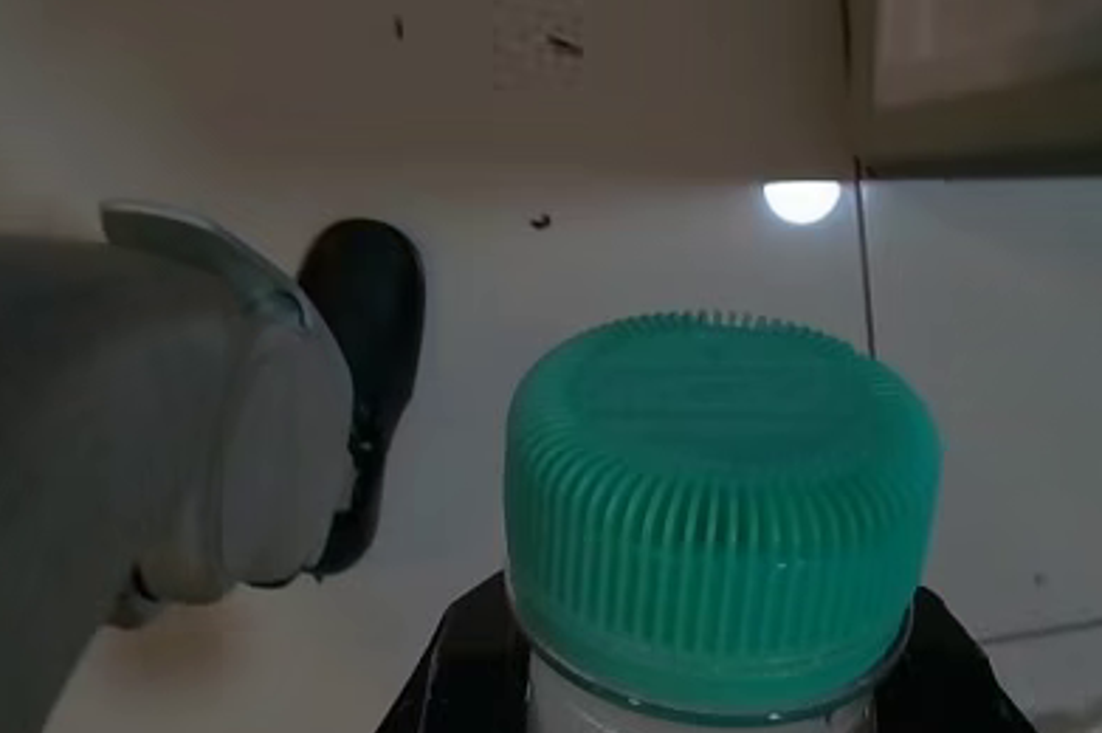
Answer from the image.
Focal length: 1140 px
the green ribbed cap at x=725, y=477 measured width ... 2.7 centimeters.
